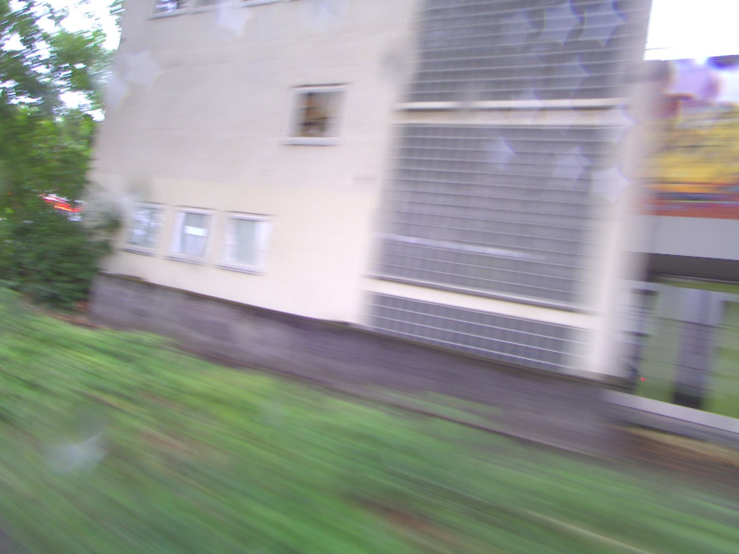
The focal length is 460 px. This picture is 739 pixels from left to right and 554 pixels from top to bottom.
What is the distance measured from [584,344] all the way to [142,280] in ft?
28.0

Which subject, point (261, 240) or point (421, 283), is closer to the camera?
point (421, 283)

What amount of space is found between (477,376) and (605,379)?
151cm

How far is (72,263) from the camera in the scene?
10.1 meters

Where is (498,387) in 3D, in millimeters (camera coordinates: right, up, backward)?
(1604, -1334, -5767)

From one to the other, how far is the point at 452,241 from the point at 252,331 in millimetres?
3879

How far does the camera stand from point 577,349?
7310 mm

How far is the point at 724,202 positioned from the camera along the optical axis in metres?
7.01

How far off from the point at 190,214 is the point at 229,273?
1960 millimetres

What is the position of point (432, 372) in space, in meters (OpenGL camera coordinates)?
(0.85, -1.25, -6.17)

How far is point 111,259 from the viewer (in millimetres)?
11359

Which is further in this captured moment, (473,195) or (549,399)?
(473,195)

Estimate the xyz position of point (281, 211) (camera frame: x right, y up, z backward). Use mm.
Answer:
(-1849, 1330, -9556)

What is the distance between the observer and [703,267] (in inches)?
304

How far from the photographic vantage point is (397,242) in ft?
28.9

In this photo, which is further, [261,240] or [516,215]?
[261,240]

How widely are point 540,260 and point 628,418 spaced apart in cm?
262

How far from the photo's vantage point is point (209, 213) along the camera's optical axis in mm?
10373

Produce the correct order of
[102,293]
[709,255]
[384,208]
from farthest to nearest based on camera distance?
[102,293], [384,208], [709,255]

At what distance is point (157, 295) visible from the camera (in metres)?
8.92

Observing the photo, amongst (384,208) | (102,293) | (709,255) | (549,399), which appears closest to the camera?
(549,399)

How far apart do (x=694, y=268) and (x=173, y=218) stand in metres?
10.6

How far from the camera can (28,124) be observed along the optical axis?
1426 cm
